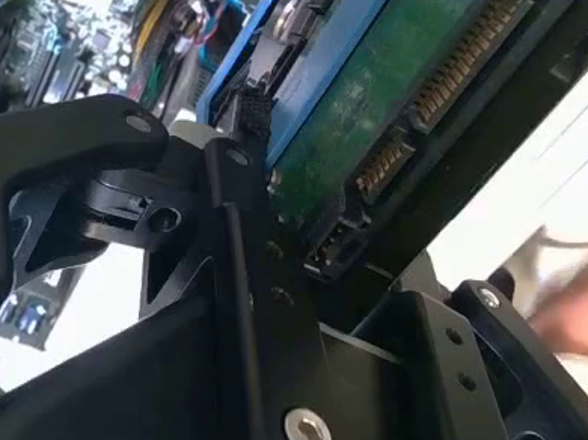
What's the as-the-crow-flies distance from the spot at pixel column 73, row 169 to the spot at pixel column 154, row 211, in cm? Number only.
2.0
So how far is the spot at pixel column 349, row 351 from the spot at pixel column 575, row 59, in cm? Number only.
5.6
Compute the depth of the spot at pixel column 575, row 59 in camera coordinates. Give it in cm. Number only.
8.9
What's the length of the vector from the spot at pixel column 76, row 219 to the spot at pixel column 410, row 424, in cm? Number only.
6.1
